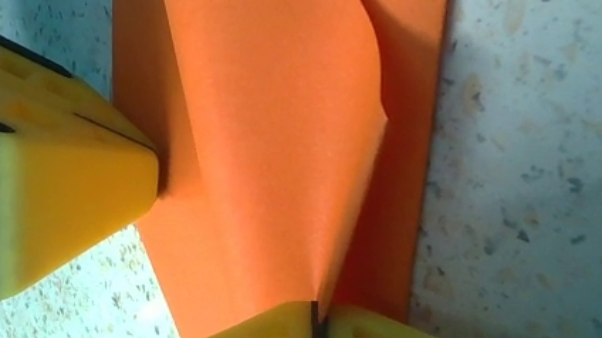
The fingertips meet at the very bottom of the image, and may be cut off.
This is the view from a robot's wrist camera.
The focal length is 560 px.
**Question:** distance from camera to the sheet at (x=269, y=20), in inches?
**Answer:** 3.7

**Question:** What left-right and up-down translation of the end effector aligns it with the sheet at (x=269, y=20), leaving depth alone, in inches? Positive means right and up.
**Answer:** [-0.3, 1.8]

